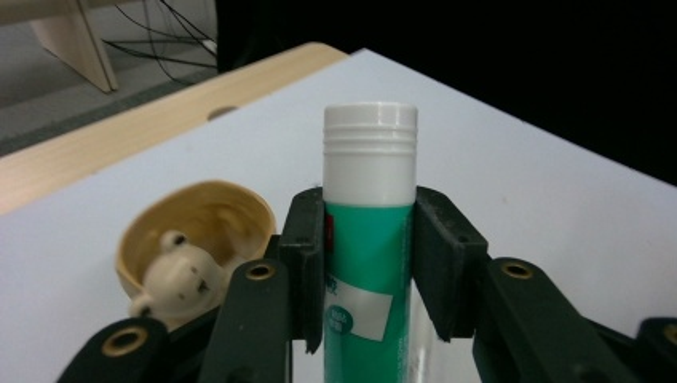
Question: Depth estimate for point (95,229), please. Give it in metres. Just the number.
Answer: 0.258

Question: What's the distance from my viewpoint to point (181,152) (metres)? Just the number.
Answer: 0.327

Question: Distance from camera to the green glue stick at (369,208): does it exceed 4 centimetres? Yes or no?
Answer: Yes

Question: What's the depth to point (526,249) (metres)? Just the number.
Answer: 0.293

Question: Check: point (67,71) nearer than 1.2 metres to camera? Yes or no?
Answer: No

